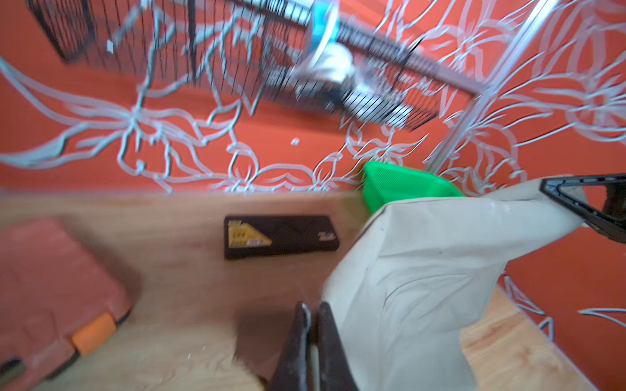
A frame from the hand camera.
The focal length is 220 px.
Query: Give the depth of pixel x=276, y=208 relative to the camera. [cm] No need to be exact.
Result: 55 cm
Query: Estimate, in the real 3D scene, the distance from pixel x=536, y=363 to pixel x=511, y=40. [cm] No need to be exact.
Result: 77 cm
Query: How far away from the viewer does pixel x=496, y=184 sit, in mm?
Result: 684 mm
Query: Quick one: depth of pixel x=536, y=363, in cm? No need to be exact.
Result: 46 cm
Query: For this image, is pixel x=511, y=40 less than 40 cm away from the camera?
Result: No
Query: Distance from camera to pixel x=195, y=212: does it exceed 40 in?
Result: No
